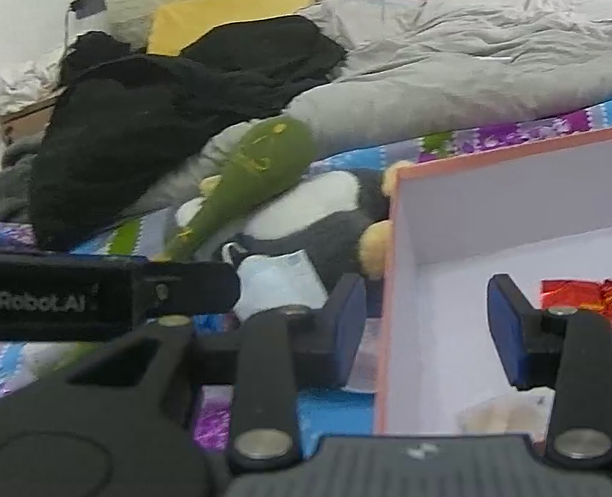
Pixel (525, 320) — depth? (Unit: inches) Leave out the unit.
3.8
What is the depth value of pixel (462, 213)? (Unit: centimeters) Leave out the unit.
54.2
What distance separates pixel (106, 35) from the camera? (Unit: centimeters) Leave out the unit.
197.9
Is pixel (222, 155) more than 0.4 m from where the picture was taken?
Yes
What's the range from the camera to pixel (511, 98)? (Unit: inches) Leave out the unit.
28.9
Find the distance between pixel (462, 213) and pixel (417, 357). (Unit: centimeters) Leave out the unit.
17.0
